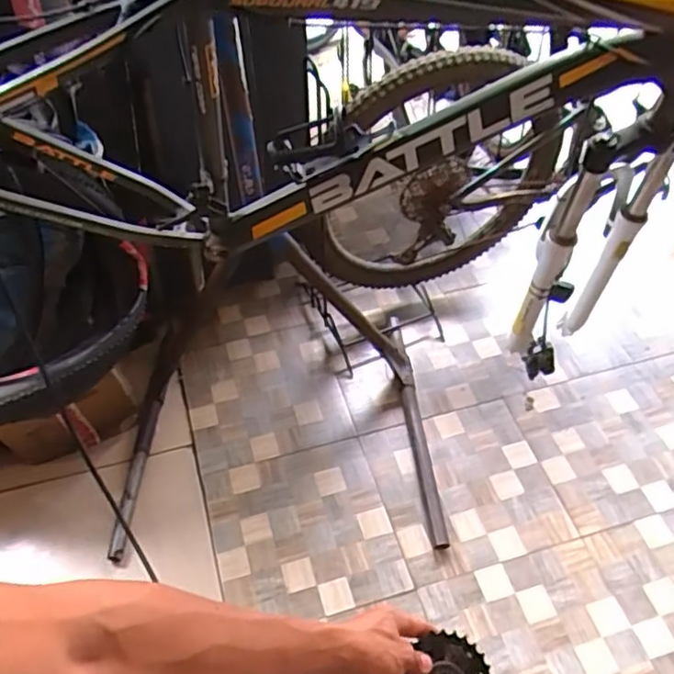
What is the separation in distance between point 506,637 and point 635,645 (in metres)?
0.261

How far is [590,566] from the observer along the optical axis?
1419 mm

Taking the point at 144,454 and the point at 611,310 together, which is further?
the point at 611,310

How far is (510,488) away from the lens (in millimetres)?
1543

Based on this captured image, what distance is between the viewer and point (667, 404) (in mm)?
1694

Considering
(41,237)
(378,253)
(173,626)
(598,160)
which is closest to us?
(173,626)

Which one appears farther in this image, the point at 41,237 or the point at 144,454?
the point at 144,454

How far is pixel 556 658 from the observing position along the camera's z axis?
1301 millimetres

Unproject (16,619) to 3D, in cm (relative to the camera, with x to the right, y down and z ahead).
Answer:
(-15.6, 13.7, 31.5)

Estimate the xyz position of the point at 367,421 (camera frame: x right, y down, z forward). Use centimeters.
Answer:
(7.9, 21.7, 166.8)

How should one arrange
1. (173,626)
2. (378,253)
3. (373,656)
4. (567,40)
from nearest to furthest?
(173,626) < (373,656) < (567,40) < (378,253)

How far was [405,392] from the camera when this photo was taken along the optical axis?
167.5cm

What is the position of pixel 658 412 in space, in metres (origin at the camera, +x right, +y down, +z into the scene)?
(0.834, 0.196, 1.675)

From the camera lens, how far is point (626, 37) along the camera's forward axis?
68.0 centimetres

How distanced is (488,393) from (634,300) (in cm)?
61.0

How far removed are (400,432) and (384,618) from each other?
1.065m

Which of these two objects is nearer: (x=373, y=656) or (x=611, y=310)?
(x=373, y=656)

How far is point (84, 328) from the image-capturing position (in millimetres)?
1525

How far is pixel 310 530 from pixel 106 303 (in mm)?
710

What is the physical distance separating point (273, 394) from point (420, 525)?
1.695 ft

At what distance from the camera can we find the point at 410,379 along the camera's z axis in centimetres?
168.7

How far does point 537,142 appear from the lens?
155.3 cm

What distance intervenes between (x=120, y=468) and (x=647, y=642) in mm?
1230
